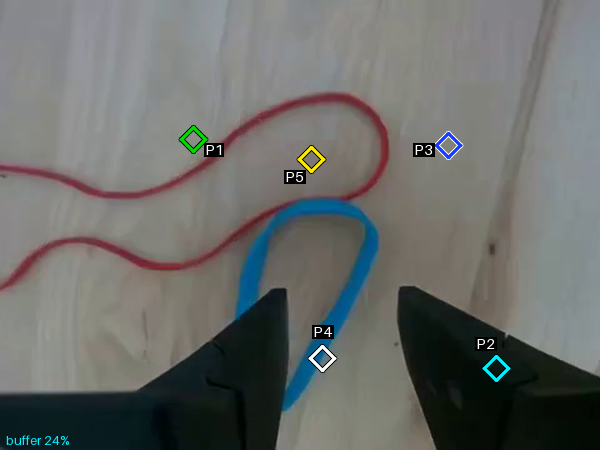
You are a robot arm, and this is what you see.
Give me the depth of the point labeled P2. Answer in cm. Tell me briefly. Approximately 6.3 centimetres.
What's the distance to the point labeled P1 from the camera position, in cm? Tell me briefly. Roughly 12.4 centimetres.
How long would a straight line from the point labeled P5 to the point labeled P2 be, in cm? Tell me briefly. About 8.0 centimetres, straight-line.
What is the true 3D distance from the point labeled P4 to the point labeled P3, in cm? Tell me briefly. Approximately 7.8 centimetres.
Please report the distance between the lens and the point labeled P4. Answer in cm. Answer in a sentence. I'd say 13.1 centimetres.
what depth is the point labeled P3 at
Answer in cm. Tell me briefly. Close to 12.4 centimetres.
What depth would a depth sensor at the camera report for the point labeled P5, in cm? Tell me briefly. Around 12.4 centimetres.
